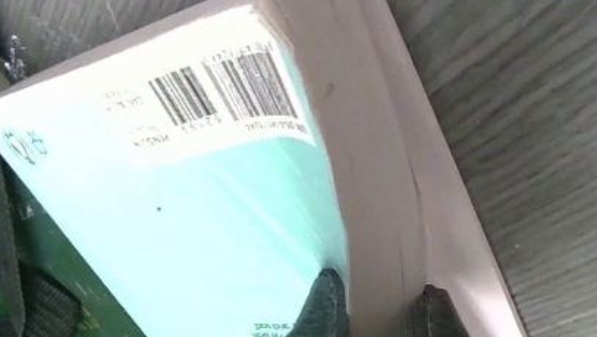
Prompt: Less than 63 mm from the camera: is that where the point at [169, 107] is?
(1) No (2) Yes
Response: (1)

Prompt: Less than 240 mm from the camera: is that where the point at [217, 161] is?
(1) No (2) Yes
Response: (2)

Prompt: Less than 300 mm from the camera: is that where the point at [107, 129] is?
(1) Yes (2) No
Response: (1)

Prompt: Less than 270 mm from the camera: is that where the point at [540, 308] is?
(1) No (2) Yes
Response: (2)

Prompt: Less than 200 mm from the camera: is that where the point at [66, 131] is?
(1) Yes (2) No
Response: (1)

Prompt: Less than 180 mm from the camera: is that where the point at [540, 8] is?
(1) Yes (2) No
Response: (1)

